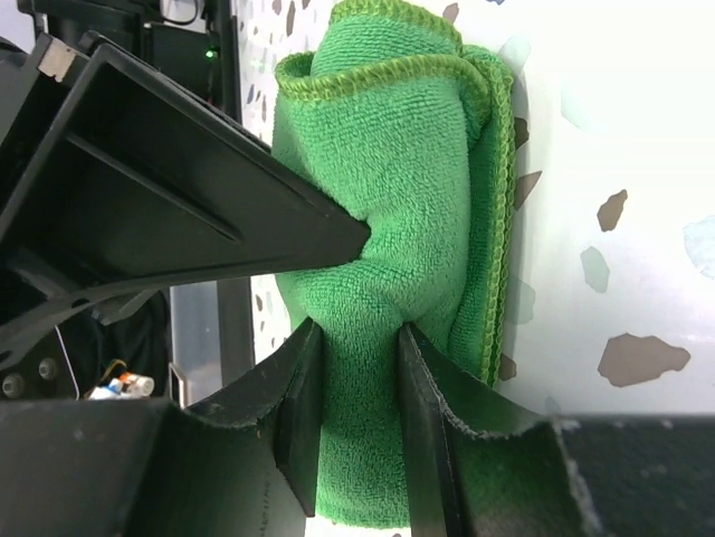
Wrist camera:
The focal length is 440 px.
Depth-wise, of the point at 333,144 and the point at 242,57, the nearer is the point at 333,144.
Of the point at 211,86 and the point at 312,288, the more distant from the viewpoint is the point at 211,86.
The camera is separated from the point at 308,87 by 11.5 centimeters.
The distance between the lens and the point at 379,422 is 12.9 centimeters.
